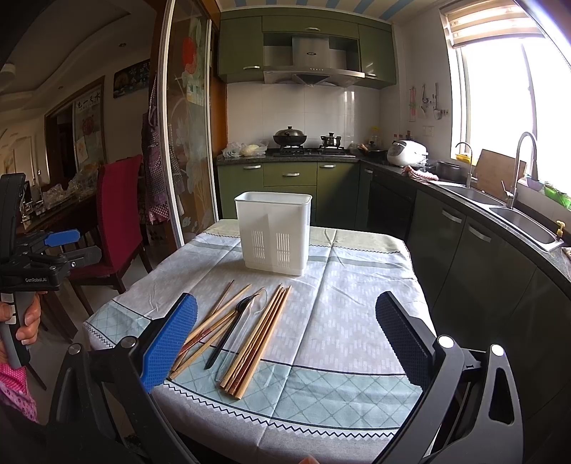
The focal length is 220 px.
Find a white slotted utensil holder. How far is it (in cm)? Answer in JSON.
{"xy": [274, 234], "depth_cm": 41.9}
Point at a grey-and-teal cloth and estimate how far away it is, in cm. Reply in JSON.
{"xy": [349, 306], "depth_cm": 36.2}
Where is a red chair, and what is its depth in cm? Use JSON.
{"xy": [117, 213], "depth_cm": 92.2}
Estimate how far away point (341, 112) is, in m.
2.105
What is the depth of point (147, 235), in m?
2.024
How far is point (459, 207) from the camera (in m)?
0.703
